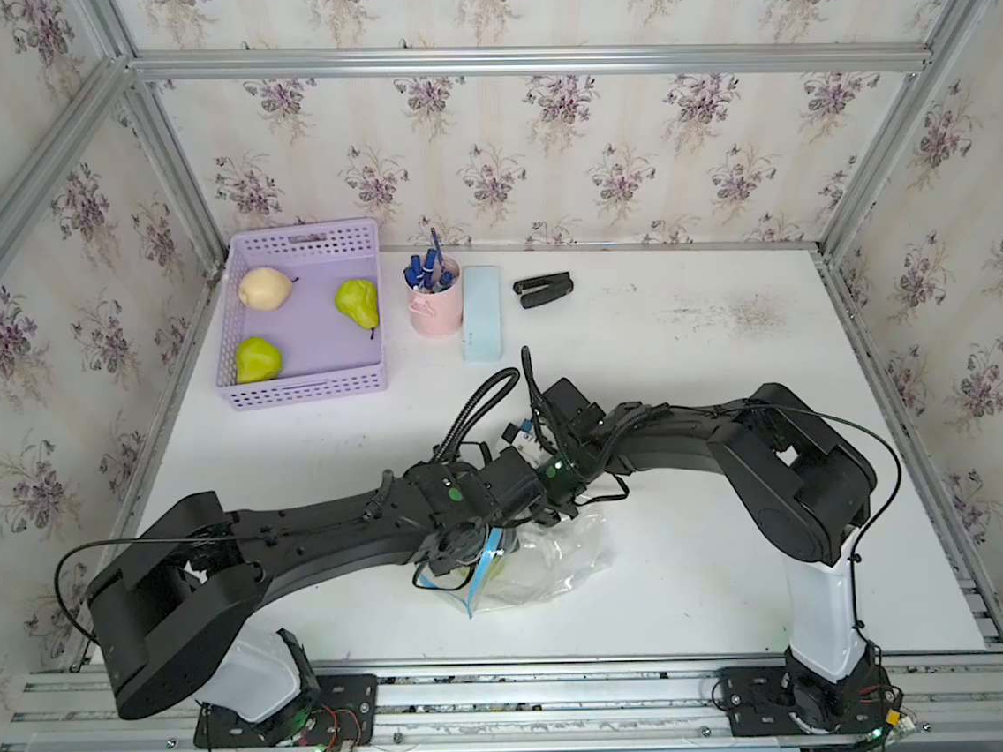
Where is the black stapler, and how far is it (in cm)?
(544, 288), 113.4 cm
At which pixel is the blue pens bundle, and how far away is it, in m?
(431, 273), 1.074 m
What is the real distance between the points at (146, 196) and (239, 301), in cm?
22.1
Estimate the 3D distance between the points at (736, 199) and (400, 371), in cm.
69.6
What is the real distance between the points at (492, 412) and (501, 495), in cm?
13.9
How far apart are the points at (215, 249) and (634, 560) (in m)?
0.92
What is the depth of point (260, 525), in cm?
47.0
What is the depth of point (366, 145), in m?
1.10
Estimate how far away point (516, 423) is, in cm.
92.9
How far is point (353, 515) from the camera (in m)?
0.53
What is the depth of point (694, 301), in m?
1.16
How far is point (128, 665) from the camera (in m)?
0.42
